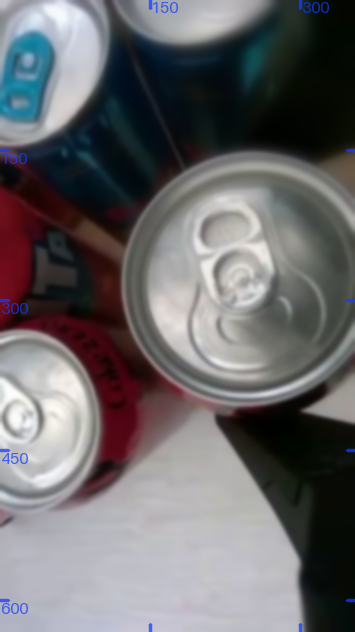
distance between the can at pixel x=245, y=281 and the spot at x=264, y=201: 19 mm.
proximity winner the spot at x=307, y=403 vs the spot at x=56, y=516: The spot at x=307, y=403.
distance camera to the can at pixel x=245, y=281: 84 mm.
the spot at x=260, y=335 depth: 83 mm.
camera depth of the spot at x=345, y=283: 80 mm.
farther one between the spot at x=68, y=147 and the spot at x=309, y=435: The spot at x=68, y=147.
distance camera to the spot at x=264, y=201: 85 mm.
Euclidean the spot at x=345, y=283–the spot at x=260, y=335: 22 mm.
